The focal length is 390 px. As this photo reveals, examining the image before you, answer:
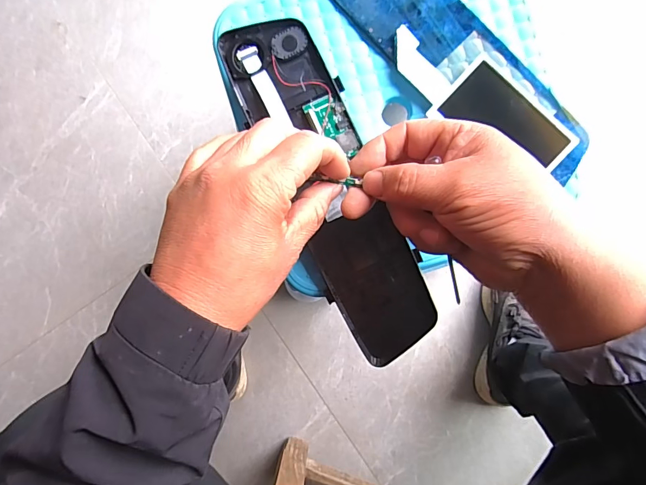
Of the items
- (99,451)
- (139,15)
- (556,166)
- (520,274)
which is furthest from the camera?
(139,15)

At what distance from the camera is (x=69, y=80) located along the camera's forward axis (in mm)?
786

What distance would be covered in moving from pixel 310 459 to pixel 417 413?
23.3 centimetres

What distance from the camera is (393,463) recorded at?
805 mm

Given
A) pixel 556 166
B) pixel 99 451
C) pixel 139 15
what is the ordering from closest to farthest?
pixel 99 451
pixel 556 166
pixel 139 15

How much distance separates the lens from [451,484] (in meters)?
0.80

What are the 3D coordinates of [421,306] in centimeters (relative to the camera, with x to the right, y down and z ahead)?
(8.1, 5.3, 33.1)

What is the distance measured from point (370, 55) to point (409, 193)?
159 millimetres

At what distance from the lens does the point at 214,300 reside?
203 millimetres

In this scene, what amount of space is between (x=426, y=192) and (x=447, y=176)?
15mm

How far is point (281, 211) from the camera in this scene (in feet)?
0.70

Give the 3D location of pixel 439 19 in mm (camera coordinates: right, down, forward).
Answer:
(95, -182, 326)

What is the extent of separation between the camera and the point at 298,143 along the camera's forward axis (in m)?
0.22

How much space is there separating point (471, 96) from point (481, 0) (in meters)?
0.08

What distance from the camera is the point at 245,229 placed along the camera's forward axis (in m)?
0.20

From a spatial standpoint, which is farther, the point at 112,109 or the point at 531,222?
the point at 112,109

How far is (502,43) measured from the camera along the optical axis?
32.7cm

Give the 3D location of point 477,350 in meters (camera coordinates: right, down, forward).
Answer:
(0.306, 0.214, 0.796)

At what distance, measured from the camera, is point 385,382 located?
0.80 metres

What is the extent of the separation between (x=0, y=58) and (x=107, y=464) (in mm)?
942

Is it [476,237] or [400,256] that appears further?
[400,256]

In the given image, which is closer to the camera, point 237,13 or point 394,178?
point 394,178

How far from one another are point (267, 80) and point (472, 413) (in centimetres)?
76.3
